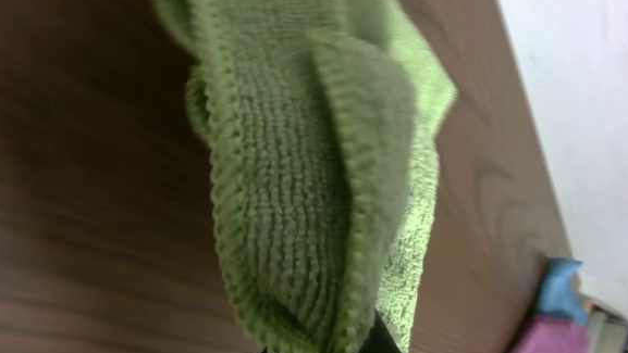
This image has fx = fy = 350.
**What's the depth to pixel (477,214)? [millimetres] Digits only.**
323

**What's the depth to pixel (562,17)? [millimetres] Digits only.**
281

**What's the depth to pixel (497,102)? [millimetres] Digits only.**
297

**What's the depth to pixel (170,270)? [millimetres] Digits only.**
136

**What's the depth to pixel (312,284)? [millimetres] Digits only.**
69

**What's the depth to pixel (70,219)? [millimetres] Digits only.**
110

